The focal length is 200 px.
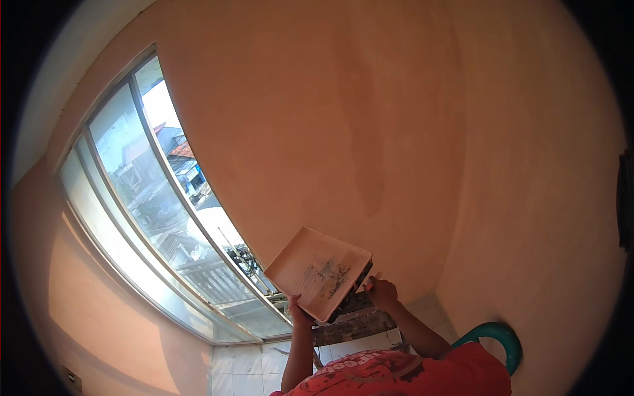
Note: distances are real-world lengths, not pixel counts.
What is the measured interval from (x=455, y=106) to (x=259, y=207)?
109.2 cm

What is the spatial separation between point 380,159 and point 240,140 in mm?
611

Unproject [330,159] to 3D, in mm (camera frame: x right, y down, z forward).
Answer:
(35, -177, 855)

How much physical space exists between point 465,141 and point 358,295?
0.938 m

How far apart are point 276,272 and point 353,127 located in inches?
26.17

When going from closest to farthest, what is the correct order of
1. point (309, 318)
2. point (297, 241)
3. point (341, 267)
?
point (309, 318)
point (341, 267)
point (297, 241)

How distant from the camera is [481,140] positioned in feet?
2.545

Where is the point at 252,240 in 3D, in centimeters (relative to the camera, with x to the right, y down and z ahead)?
(-36.9, 20.9, 101.6)

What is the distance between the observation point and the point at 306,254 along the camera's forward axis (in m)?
0.776

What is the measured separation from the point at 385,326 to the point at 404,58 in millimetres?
1049

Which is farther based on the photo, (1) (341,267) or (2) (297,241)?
(2) (297,241)

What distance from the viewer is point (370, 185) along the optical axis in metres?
0.954

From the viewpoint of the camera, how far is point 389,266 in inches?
56.24

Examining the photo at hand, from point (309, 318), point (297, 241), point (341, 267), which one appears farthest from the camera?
point (297, 241)

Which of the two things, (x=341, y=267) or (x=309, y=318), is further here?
(x=341, y=267)

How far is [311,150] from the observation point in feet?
2.665

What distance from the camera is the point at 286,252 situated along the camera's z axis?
2.623ft

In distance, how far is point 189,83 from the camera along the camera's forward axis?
21.86 inches

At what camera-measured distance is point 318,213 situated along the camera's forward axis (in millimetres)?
1009

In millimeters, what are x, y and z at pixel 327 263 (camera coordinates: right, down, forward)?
(18, 232, 727)

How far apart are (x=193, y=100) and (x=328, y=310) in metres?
0.907

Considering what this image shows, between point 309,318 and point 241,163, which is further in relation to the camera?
point 241,163

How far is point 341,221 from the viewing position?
3.536 ft
